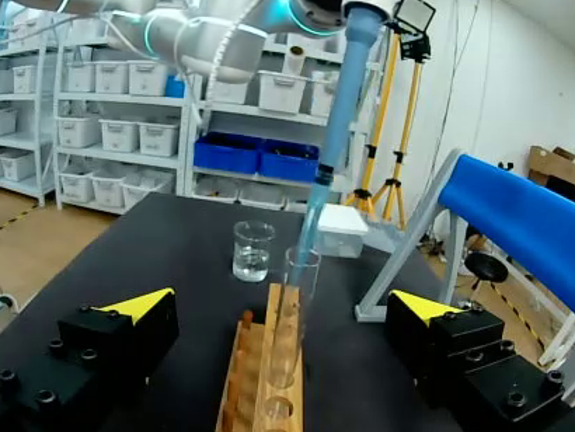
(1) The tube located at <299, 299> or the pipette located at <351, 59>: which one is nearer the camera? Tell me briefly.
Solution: The pipette.
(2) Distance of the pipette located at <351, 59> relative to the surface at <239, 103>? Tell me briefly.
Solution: 5.9 feet or so.
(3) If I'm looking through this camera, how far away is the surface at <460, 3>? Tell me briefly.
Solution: About 6.0 feet.
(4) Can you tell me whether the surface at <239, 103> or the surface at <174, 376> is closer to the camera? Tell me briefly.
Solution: The nearer one is the surface at <174, 376>.
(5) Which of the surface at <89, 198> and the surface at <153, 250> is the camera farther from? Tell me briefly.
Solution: The farther one is the surface at <89, 198>.
